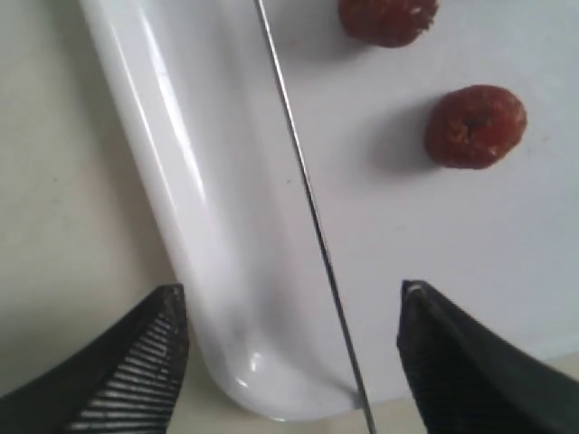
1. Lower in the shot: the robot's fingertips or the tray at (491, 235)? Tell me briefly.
In the shot, the robot's fingertips appear lower than the tray at (491, 235).
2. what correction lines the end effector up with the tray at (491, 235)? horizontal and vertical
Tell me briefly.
Go 7cm right and 1cm up.
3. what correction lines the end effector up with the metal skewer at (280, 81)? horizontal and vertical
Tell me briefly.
Go 0cm left and 6cm up.
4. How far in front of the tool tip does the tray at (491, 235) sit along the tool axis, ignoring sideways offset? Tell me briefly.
Close to 4cm.
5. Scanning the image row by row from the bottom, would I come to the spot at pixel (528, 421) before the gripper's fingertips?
Yes.
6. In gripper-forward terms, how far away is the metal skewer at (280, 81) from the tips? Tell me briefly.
I'd say 4cm.
